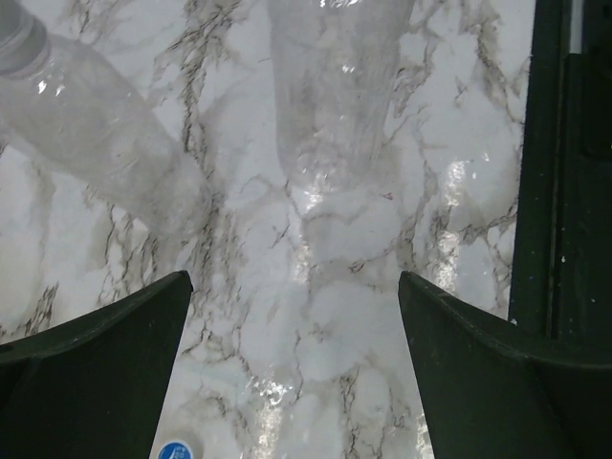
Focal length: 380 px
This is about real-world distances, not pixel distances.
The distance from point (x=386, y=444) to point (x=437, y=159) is 237 mm.
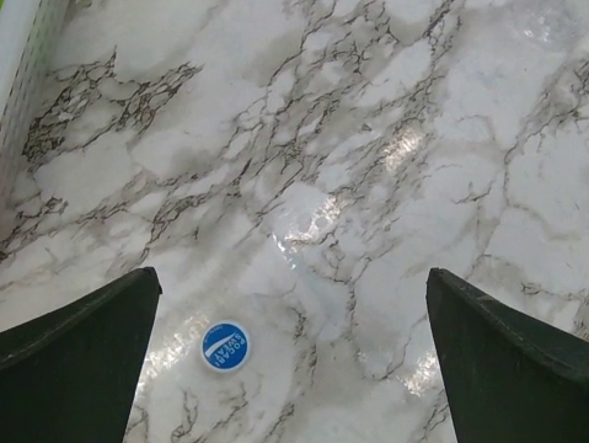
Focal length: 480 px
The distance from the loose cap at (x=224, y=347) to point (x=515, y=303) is 185 mm.
